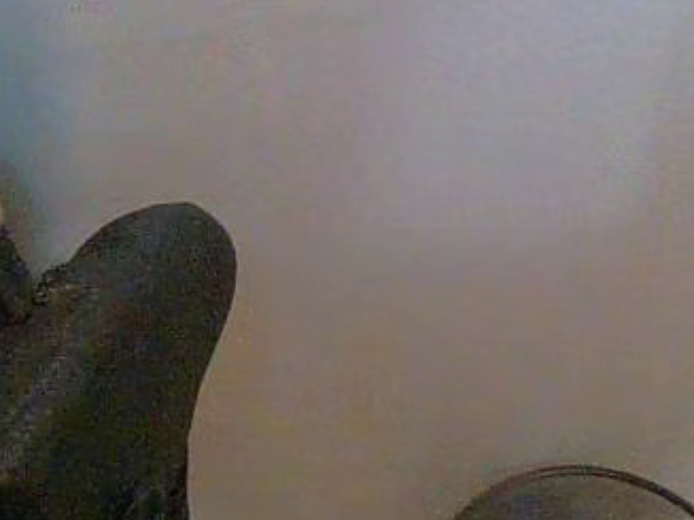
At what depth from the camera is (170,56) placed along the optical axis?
0.434 meters

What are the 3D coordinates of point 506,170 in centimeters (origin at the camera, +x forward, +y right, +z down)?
(51.3, 9.6, -5.3)

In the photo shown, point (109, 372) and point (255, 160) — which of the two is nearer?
point (109, 372)

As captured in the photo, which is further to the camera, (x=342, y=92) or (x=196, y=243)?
(x=342, y=92)

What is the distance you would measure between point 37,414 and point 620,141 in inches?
19.16

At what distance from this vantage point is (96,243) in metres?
0.091

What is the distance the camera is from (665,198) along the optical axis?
54.2 centimetres

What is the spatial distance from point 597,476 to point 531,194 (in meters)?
0.306

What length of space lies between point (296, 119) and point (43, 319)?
40.4 centimetres

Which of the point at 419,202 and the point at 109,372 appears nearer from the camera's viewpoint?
the point at 109,372

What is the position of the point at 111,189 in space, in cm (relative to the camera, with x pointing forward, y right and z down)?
(48.4, -12.6, -3.8)

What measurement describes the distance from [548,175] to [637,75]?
0.265 feet

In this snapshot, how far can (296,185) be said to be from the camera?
1.644 feet

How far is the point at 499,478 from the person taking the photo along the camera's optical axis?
28.97 inches

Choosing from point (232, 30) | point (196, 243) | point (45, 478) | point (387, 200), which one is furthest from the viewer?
point (387, 200)

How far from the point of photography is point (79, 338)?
7.2 centimetres

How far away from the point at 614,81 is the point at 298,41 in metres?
0.181

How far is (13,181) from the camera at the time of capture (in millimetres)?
471

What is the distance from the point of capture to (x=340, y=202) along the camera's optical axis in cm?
51.5

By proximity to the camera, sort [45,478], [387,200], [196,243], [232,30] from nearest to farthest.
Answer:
[45,478], [196,243], [232,30], [387,200]

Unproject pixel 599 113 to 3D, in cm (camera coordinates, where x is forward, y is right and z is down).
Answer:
(49.2, 14.7, -8.5)

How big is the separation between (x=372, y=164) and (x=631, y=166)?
162mm

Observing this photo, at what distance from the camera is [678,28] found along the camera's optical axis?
1.505 ft
